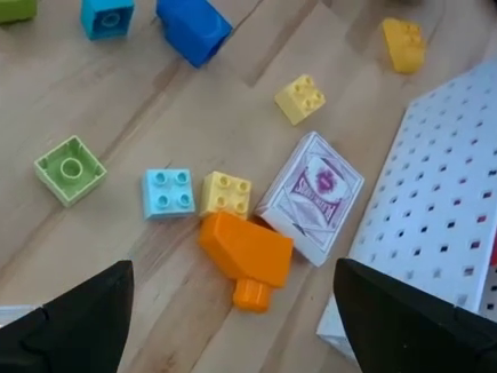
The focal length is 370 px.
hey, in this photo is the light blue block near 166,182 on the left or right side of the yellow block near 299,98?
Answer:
Left
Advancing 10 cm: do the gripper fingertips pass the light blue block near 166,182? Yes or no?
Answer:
No
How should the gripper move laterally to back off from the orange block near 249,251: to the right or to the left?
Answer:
Left
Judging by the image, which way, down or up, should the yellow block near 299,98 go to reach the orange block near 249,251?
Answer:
Down
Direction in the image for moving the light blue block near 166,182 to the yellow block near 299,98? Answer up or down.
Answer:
Up
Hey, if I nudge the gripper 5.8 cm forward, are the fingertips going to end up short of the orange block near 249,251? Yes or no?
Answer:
Yes
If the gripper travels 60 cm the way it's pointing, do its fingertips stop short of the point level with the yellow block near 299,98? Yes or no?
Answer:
No
